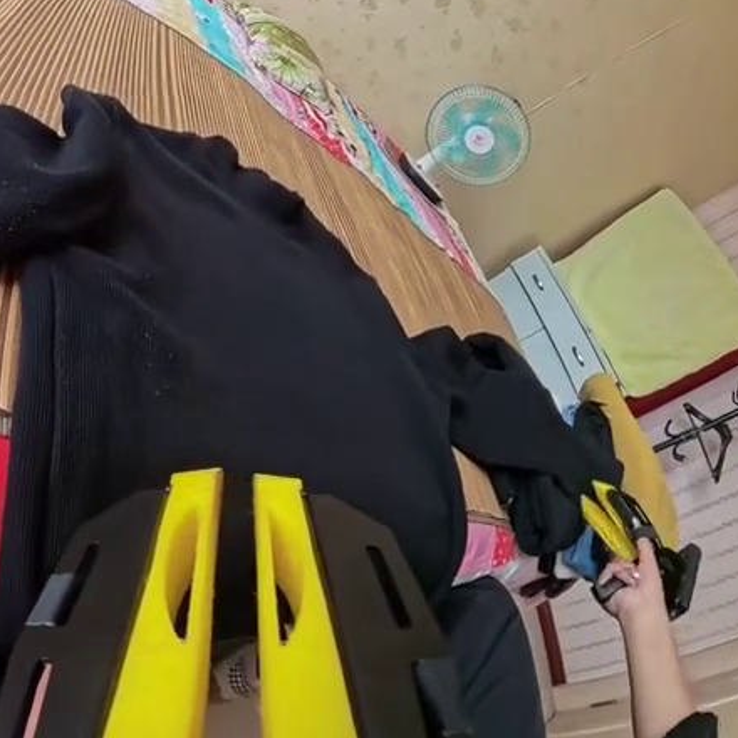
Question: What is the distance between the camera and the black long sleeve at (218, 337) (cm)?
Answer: 34.4 cm

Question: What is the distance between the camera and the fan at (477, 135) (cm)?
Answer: 182.0 cm

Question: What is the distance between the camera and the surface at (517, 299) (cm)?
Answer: 282.9 cm

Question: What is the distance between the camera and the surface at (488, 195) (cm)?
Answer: 250.1 cm

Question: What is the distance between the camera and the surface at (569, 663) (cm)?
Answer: 260.6 cm

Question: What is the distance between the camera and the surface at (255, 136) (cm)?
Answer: 74.9 cm

